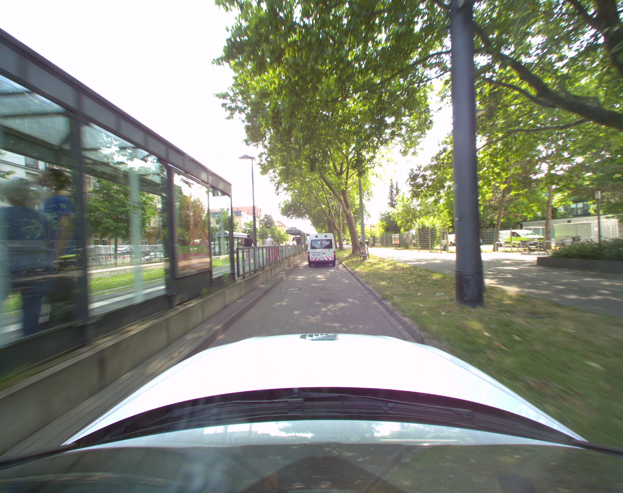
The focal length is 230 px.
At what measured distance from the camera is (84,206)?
2528 mm

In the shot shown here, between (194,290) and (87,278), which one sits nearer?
(87,278)

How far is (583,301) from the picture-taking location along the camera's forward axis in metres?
4.44

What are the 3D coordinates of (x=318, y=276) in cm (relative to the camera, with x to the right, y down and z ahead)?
(11, 148, 1117)

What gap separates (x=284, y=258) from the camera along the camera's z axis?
1535 cm

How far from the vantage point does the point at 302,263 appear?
761 inches

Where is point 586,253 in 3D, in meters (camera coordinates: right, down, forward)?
(8.74, 0.27, 7.52)

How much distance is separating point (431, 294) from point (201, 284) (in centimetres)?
553

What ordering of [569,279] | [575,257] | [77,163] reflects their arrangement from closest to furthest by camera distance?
[77,163] < [569,279] < [575,257]

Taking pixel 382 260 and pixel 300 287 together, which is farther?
pixel 382 260

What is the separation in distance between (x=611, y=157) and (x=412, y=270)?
7.46 meters

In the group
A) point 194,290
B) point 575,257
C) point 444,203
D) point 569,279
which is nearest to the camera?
point 194,290

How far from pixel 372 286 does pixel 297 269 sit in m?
7.66

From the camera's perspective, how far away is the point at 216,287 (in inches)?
203

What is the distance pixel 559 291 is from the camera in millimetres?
5245

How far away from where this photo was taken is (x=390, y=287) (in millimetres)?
7366

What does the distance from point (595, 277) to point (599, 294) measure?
2.10 meters

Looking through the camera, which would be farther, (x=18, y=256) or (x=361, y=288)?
(x=361, y=288)

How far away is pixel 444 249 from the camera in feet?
68.2

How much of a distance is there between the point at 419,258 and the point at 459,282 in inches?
421

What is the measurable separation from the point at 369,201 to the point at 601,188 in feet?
114

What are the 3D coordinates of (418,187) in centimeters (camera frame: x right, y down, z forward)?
(636, -351, 1444)

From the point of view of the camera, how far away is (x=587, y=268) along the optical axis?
24.3ft
